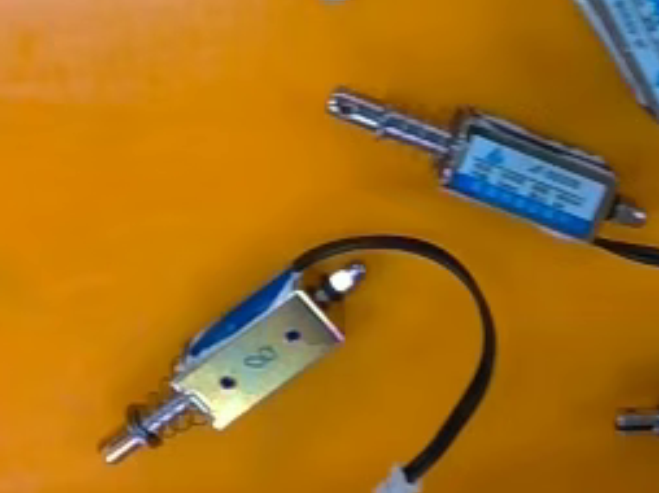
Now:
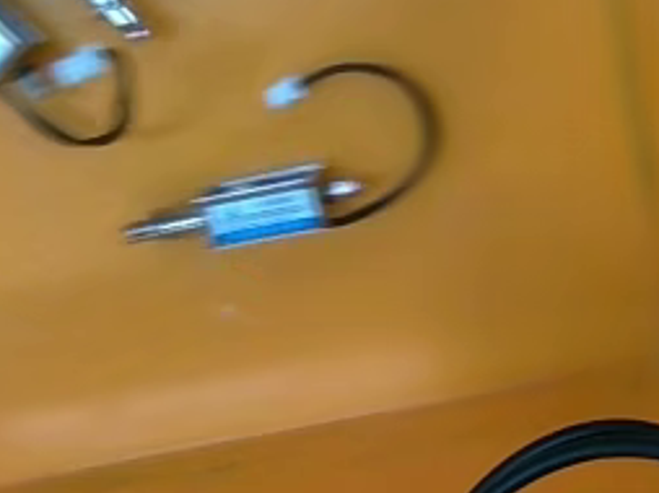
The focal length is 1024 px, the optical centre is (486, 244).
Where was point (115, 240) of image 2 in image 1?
[585, 421]
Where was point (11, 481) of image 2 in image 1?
out of view
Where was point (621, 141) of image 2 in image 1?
out of view
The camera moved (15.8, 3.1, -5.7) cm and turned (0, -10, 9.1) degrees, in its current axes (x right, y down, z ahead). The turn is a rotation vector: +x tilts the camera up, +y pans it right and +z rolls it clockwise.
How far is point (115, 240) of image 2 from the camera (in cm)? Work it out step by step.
Match in image 1: (585, 421)
Lens distortion: small
Corrected for the turn = (585, 421) rotated by (0, 10, -9.1) degrees = (798, 394)
Shift in x = 798 − 115 = 683 px
Pixels from centre = 798 − 486 = 312 px
Depth = (focal length × move right − pixels from centre × move ahead) ÷ shift = (1024 × 15.8 − 312 × (-5.7)) ÷ 683 = (16179.2 − (-1778.4)) ÷ 683 = 17957.6 ÷ 683 = 26.3 cm
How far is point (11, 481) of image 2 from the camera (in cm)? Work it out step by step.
Match in image 1: out of view, so can't triangulate
Depth by eye ≈ 28.2 cm
